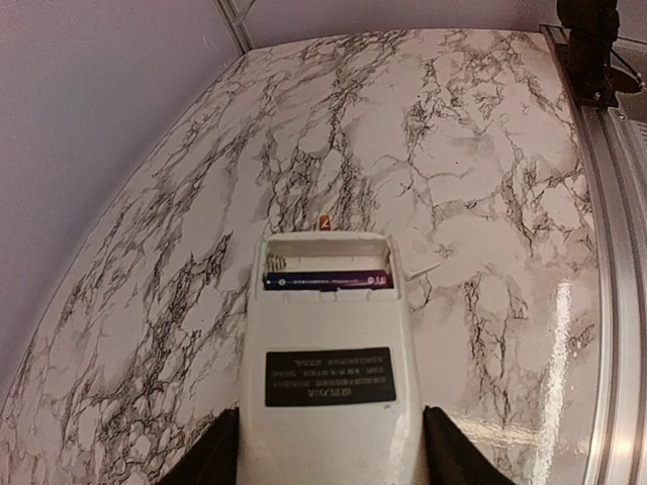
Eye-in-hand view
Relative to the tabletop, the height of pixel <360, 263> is 0.152 meters.
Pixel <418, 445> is 0.161 meters above the tabletop.
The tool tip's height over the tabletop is 0.158 meters.
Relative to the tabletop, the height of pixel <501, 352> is 0.000 meters.
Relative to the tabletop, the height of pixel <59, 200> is 0.076 meters.
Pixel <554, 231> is 0.000 meters above the tabletop.
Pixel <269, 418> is 0.174 meters above the tabletop.
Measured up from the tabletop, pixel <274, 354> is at 0.172 meters.
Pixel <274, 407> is 0.173 meters above the tabletop.
